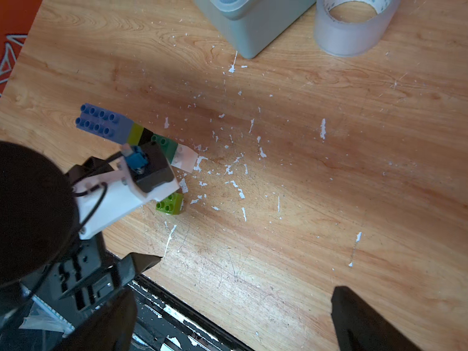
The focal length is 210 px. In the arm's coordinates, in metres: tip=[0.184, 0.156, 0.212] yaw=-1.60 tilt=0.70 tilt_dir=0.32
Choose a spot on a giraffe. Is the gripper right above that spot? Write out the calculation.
Giraffe: at (135, 135)
Going straight down, the gripper lands at: (274, 247)
Gap right in the image ≈ -0.164 m
Gap up in the image ≈ 0.134 m
Image right, in the arm's axes = (cos(yaw), sin(yaw)) = (cos(-1.60), sin(-1.60)) = (-0.029, -1.000)
Image up, in the arm's axes = (-sin(yaw), cos(yaw)) = (1.000, -0.029)
Move = gap right · image right + gap up · image up = -0.164 · (-0.029, -1.000) + 0.134 · (1.000, -0.029) = (0.139, 0.160) m
New position = tip + move = (0.184, 0.156) + (0.139, 0.160) = (0.323, 0.316) m
Length of the move = √(0.139² + 0.160²) = 0.212 m
Lined up (within 0.02 m)? 0.212 ≥ 0.02, so no
